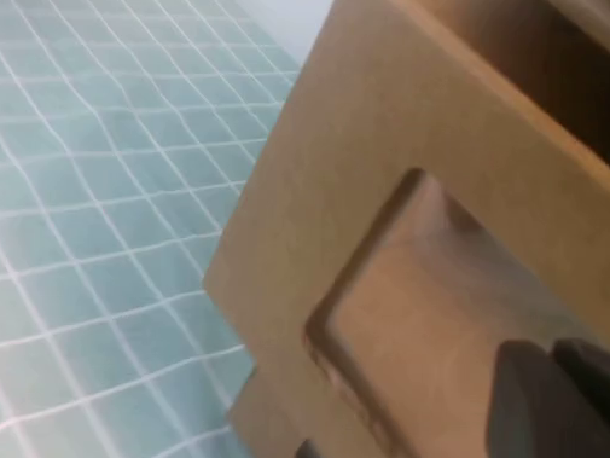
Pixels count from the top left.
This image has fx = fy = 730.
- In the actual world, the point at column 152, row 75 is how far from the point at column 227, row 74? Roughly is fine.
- 8 centimeters
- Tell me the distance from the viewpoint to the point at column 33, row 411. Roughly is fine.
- 37 centimeters
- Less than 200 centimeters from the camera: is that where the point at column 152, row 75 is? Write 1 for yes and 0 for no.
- 1
